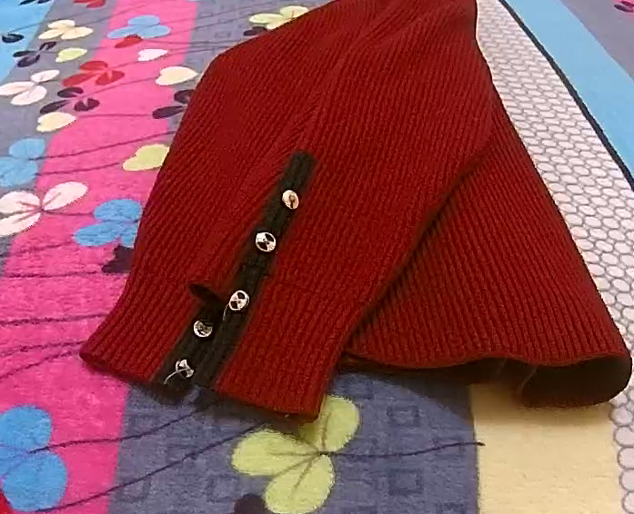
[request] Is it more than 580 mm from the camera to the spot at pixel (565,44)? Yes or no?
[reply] yes
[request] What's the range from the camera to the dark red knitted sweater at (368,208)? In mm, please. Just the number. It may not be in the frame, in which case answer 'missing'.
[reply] 446
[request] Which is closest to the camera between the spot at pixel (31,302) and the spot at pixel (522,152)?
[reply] spot at pixel (31,302)
